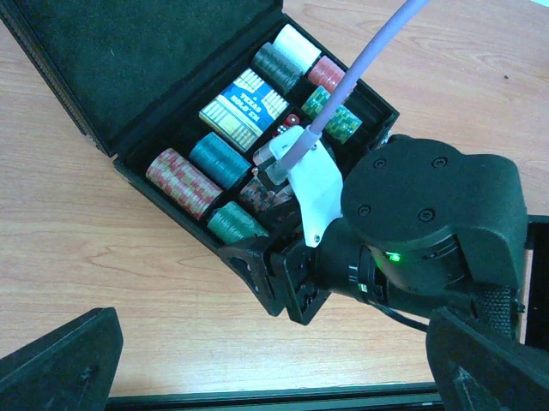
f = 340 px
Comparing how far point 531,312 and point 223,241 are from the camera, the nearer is point 531,312.
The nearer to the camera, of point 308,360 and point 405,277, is point 405,277.
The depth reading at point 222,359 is 13.0 inches.
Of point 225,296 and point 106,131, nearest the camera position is point 106,131.
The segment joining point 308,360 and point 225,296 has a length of 4.4 inches.
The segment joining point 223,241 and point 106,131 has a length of 5.8 inches.
